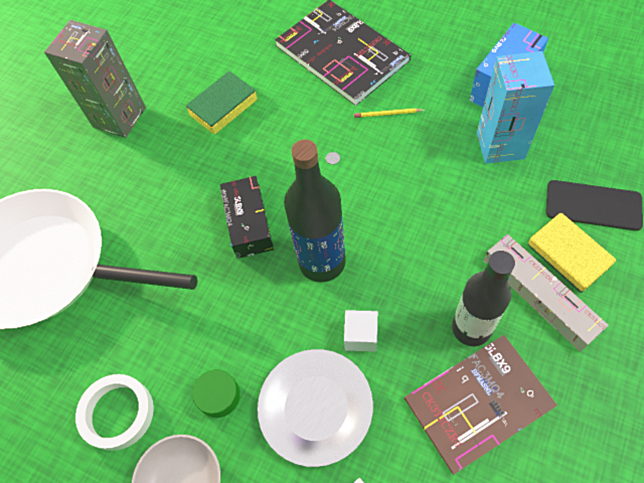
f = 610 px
Prompt: Depth of the sponge at [221, 102] from the viewer?
A: 169.7 cm
B: 109.6 cm
Response: B

Prompt: Find the distance between the box at [97, 77] and the sponge at [221, 102].
A: 12.6 cm
B: 21.3 cm
Response: B

Prompt: hey which is further back, the bottle at [484, 301] or the box at [97, 77]
A: the box
B: the bottle
Response: A

Prompt: Estimate the true distance between the phone at [595, 204] and the bottle at [484, 301].
A: 60.1 cm
B: 35.3 cm
Response: B

Prompt: I'd like the distance from the camera to the phone at [595, 204].
A: 97.2 cm
B: 53.0 cm
Response: A

